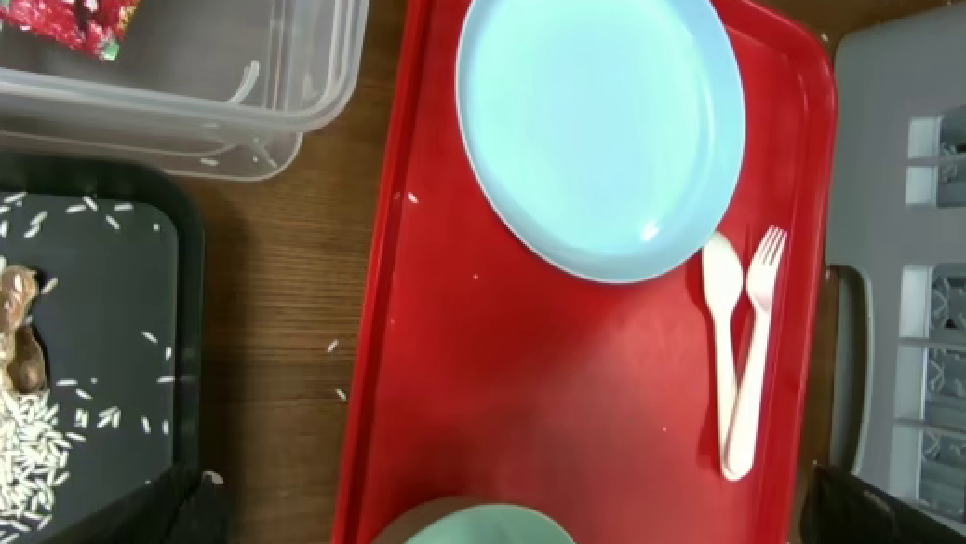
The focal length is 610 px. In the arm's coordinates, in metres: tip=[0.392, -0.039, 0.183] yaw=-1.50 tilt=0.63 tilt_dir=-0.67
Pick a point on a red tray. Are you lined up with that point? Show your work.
Red tray: pixel (536, 392)
Spot straight below the gripper: (317, 355)
Error right in the picture: about 0.113 m
Error up in the picture: about -0.025 m
Picture right, in the arm's axes = (cos(yaw), sin(yaw)) = (cos(-1.50), sin(-1.50)) = (0.071, -0.997)
Picture up, in the arm's axes = (-sin(yaw), cos(yaw)) = (0.997, 0.071)
Move = error right * picture right + error up * picture up = 0.113 * (0.071, -0.997) + (-0.025) * (0.997, 0.071) = (-0.017, -0.114) m
Target = tip + move = (0.392, -0.039) + (-0.017, -0.114) = (0.375, -0.153) m
Length of the move = sqrt((-0.017)^2 + (-0.114)^2) = 0.115 m
Lined up (within 0.02 m)? 0.115 >= 0.02, so no
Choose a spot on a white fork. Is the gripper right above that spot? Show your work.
White fork: pixel (767, 256)
Spot straight below the gripper: (317, 355)
Error right in the picture: about 0.278 m
Error up in the picture: about 0.052 m
Picture right, in the arm's axes = (cos(yaw), sin(yaw)) = (cos(-1.50), sin(-1.50)) = (0.071, -0.997)
Picture up, in the arm's axes = (-sin(yaw), cos(yaw)) = (0.997, 0.071)
Move = error right * picture right + error up * picture up = 0.278 * (0.071, -0.997) + 0.052 * (0.997, 0.071) = (0.072, -0.273) m
Target = tip + move = (0.392, -0.039) + (0.072, -0.273) = (0.464, -0.312) m
Length of the move = sqrt(0.072^2 + (-0.273)^2) = 0.282 m
Lined up (within 0.02 m)? 0.282 >= 0.02, so no
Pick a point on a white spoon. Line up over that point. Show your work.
White spoon: pixel (719, 259)
Spot straight below the gripper: (317, 355)
Error right in the picture: about 0.235 m
Error up in the picture: about 0.048 m
Picture right, in the arm's axes = (cos(yaw), sin(yaw)) = (cos(-1.50), sin(-1.50)) = (0.071, -0.997)
Picture up, in the arm's axes = (-sin(yaw), cos(yaw)) = (0.997, 0.071)
Move = error right * picture right + error up * picture up = 0.235 * (0.071, -0.997) + 0.048 * (0.997, 0.071) = (0.065, -0.231) m
Target = tip + move = (0.392, -0.039) + (0.065, -0.231) = (0.457, -0.270) m
Length of the move = sqrt(0.065^2 + (-0.231)^2) = 0.240 m
Lined up before moving (within 0.02 m)? 0.240 >= 0.02, so no
